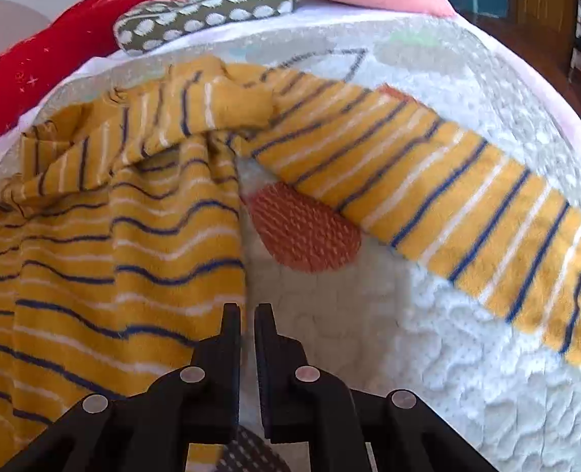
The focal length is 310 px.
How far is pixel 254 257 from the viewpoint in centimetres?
19.5

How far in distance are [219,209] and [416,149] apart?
149 mm

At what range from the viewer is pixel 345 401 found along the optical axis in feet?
0.221

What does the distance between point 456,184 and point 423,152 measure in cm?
3.6

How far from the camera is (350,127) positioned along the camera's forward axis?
0.815 feet

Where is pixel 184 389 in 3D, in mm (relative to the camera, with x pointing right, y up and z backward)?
(-25, -38, -67)

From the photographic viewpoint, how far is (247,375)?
0.148 metres

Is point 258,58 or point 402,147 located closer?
point 402,147

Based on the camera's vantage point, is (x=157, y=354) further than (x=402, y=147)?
No

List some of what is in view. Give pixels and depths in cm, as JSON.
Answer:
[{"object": "quilted bedspread", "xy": [425, 363], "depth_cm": 13.9}]

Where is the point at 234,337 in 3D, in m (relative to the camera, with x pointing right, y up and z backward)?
(-0.017, -0.033, -0.096)

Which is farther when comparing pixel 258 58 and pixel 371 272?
pixel 258 58

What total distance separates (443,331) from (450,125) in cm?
16.7

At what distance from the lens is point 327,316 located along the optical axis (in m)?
0.164

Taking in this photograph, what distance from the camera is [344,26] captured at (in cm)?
42.8

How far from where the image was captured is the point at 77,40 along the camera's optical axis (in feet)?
1.814

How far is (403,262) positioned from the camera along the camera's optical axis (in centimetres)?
17.7

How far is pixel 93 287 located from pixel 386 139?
0.792ft
